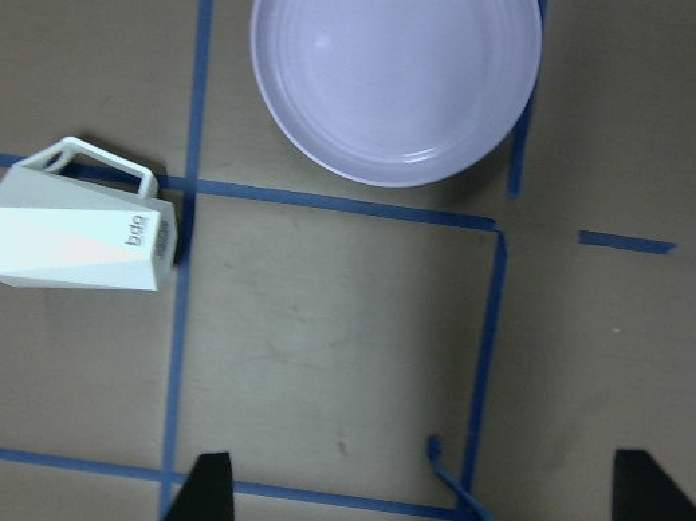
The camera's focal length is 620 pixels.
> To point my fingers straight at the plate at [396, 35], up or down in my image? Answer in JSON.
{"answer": "up"}
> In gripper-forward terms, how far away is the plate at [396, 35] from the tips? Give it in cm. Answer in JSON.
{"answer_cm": 30.3}
